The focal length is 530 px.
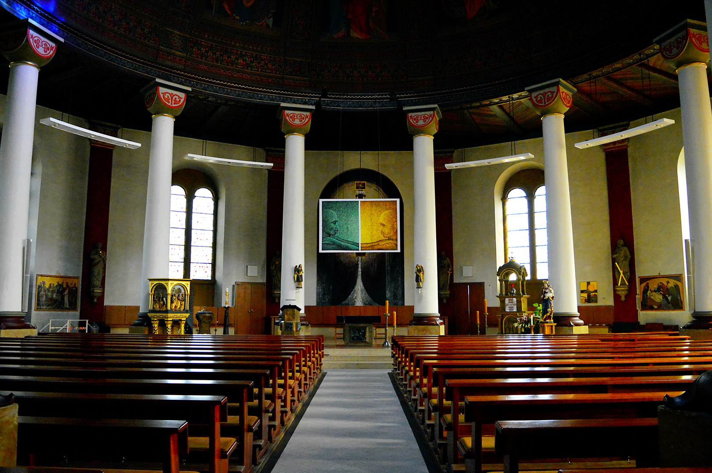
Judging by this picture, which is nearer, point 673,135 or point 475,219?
point 673,135

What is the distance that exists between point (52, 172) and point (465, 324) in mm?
13924

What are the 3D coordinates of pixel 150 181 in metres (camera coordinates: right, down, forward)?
(-5.27, -1.41, 13.56)

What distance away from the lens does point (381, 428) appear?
524 centimetres

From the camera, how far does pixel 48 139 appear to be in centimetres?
1520

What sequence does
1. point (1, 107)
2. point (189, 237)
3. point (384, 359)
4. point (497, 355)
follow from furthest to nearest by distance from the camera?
point (189, 237)
point (1, 107)
point (384, 359)
point (497, 355)

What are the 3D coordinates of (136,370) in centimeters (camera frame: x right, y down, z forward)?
(-160, 97, 384)

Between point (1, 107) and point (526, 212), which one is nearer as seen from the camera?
point (1, 107)

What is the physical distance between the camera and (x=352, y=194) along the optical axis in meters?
19.6

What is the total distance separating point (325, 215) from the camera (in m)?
15.7

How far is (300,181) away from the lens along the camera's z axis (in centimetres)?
1495

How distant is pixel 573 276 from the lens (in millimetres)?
13281

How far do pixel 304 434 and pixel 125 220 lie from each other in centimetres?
1414

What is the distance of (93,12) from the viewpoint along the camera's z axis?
1248cm

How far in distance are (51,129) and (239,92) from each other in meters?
5.63

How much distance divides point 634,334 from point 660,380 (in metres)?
7.11

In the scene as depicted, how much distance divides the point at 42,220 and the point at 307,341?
10642 mm

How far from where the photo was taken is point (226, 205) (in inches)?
731

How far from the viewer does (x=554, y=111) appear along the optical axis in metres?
13.7

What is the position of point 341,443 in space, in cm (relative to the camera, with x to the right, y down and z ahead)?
(-13, 182, 465)

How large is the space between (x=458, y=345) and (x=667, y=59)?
27.0ft

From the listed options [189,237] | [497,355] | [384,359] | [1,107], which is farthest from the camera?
[189,237]
